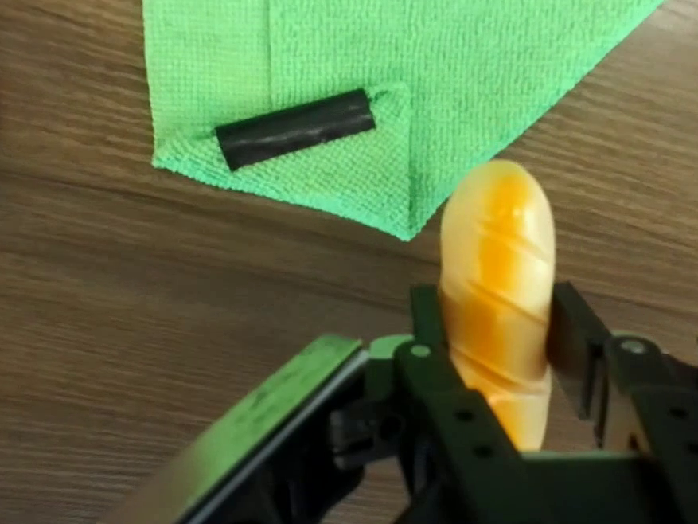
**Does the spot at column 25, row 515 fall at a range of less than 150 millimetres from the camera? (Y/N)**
N.

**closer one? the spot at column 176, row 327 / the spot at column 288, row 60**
The spot at column 288, row 60.

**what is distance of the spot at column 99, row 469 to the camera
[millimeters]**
247 millimetres.

